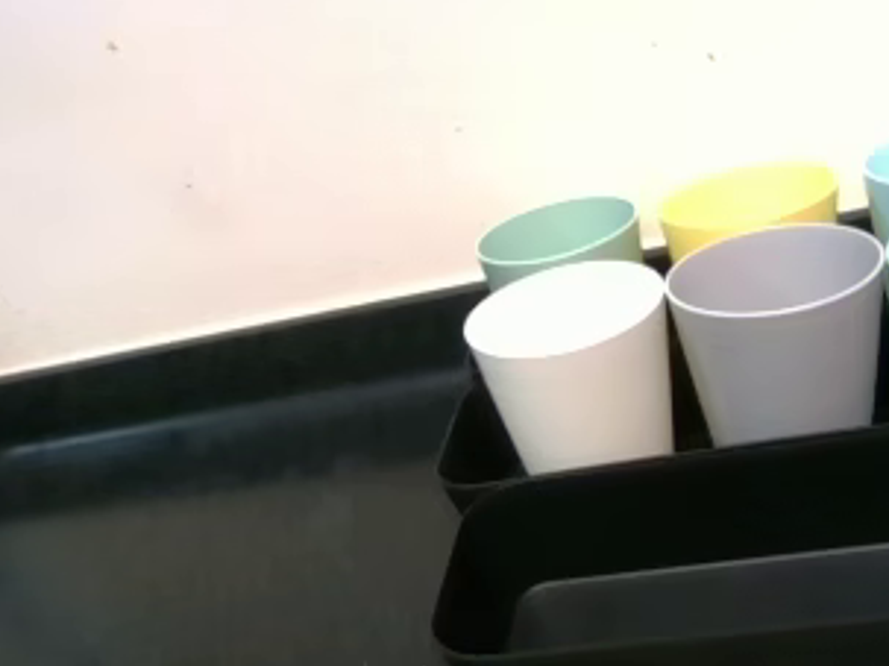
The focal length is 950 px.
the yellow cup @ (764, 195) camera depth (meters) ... 0.469
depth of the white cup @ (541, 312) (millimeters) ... 387
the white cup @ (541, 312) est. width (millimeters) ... 67
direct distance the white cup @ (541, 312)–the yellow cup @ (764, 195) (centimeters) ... 15.6
